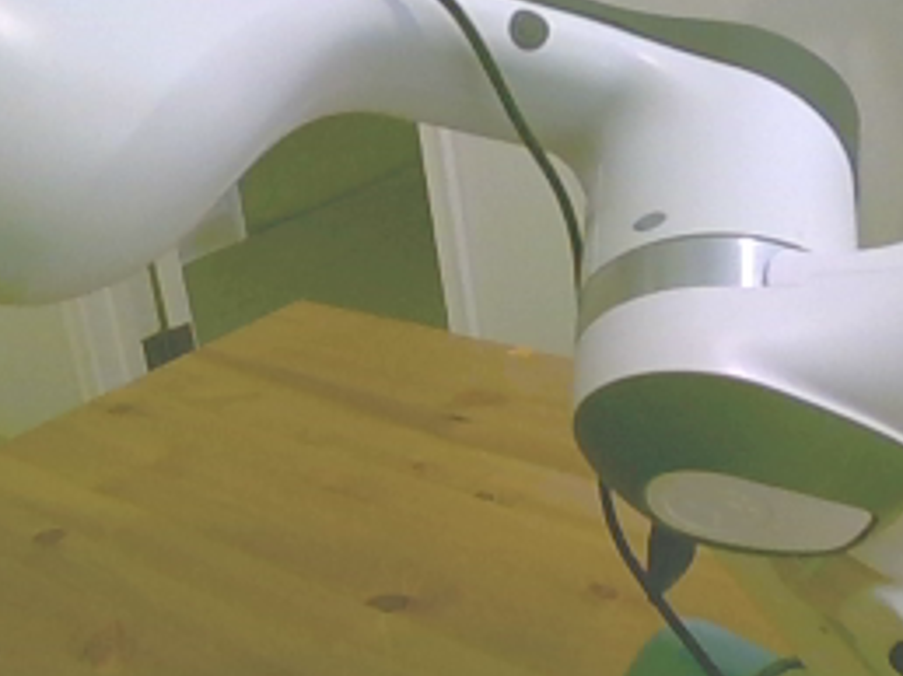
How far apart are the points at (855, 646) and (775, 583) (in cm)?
4.1
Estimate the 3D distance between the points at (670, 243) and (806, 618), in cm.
22.0
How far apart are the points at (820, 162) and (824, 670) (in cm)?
23.7
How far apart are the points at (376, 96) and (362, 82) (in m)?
0.01
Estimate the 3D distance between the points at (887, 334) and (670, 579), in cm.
29.9
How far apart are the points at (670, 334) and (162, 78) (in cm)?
16.5
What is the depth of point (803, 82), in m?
0.48
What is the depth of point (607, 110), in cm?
47.7
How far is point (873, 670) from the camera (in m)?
0.54
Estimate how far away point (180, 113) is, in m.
0.36
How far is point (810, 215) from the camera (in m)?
0.44
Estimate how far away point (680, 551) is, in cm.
63.5
